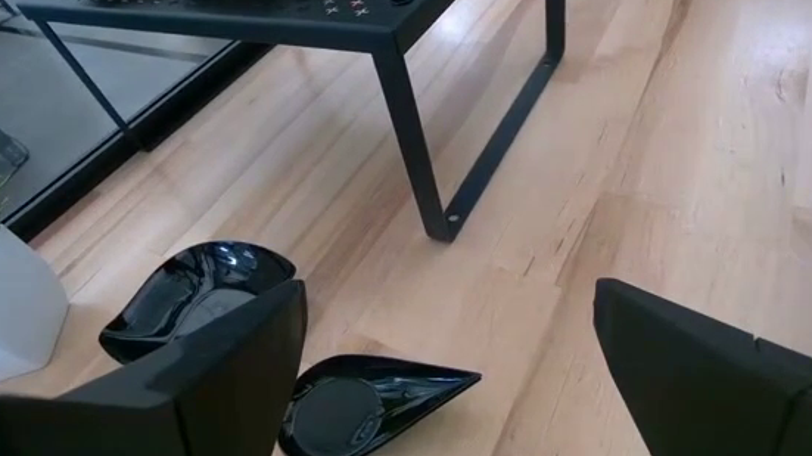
The along-axis distance from the fingertips to the rounded plate at (196, 298) works out to 0.143 m.
Centering the tool tip on the rounded plate at (196, 298) calls for a sideways translation of 0.133 m to the left.
In the photo, the teardrop plate at (364, 409) is found to the left of the gripper.
In my own camera frame, to point at the teardrop plate at (364, 409) I have to go down.
Ignoring sideways offset, the teardrop plate at (364, 409) is ahead of the fingertips along the approach axis by 0.080 m.
